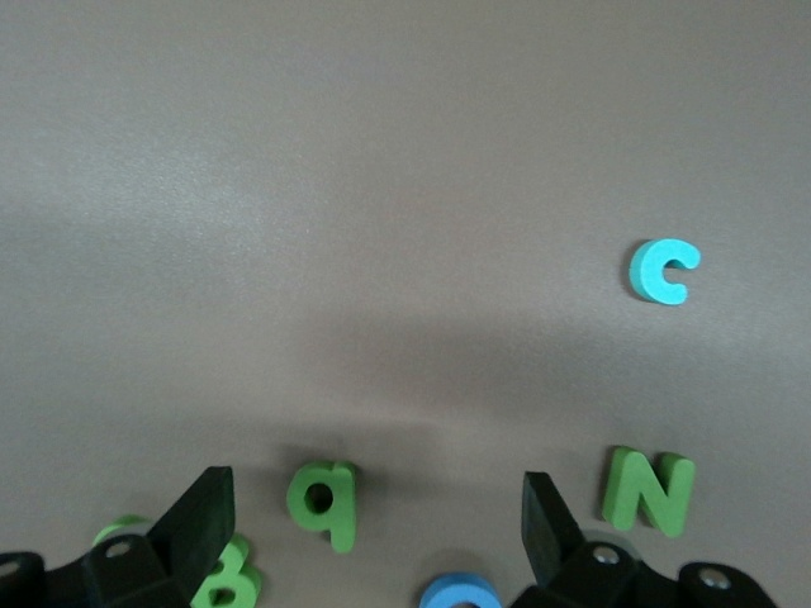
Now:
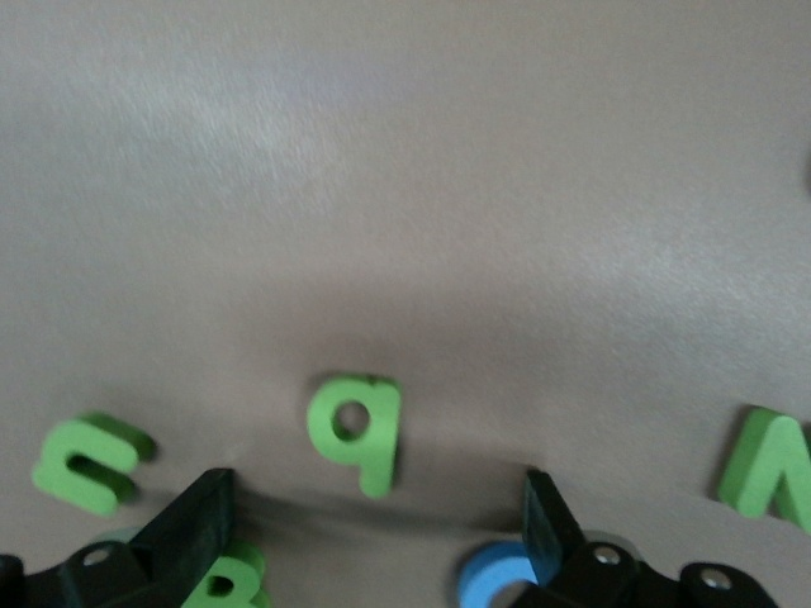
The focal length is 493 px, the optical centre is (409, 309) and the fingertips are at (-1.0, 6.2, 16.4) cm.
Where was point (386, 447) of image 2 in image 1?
[348, 513]
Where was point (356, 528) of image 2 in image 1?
[331, 577]
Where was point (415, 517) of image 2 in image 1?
[376, 565]
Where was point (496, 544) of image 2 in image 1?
[442, 576]
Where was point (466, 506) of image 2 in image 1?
[416, 551]
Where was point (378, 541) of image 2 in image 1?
[350, 587]
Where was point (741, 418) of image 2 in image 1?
[609, 456]
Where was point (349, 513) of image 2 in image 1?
[324, 568]
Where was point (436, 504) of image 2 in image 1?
[392, 553]
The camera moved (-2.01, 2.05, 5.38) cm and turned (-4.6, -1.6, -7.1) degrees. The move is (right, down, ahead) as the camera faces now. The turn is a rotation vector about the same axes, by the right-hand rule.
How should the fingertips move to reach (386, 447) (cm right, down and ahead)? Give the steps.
Same point in image 1: (348, 513)
Lens distortion: small
Corrected for the turn = (348, 513) rotated by (4.6, 1.6, 7.1) degrees = (342, 460)
Disparity in x = 342 - 386 = -44 px
Pixels from centre = 342 - 409 = -67 px
Depth = (focal length × move right - pixels from centre × move ahead) / disparity = (493 × (-2.01) - (-67) × 5.38) / (-44) = (-990.93 - (-360.46)) / (-44) = -630.47 / (-44) = 14.3 cm
Right of the camera = (x - centre x) × depth / focal length = (386 - 409) × 14.3 / 493 = -0.7 cm
Down from the camera = (y - centre y) × depth / focal length = (447 - 309) × 14.3 / 493 = 4.0 cm
From the fingertips = (right, down, depth) - fingertips = (-0.7, 4.0, 14.3) - (-1.0, 6.2, 16.4) = (0.3, -2.2, -2.1) cm
Between the fingers? no
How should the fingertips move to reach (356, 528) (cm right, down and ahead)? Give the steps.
Same point in image 1: (331, 577)
Lens distortion: small
Corrected for the turn = (331, 577) rotated by (4.6, 1.6, 7.1) degrees = (319, 517)
Disparity in x = 319 - 356 = -37 px
Pixels from centre = 319 - 409 = -90 px
Depth = (focal length × move right - pixels from centre × move ahead) / disparity = (493 × (-2.01) - (-90) × 5.38) / (-37) = (-990.93 - (-484.2)) / (-37) = -506.73 / (-37) = 13.7 cm
Right of the camera = (x - centre x) × depth / focal length = (356 - 409) × 13.7 / 493 = -1.5 cm
Down from the camera = (y - centre y) × depth / focal length = (528 - 309) × 13.7 / 493 = 6.1 cm
From the fingertips = (right, down, depth) - fingertips = (-1.5, 6.1, 13.7) - (-1.0, 6.2, 16.4) = (-0.5, -0.1, -2.7) cm
Between the fingers? maybe
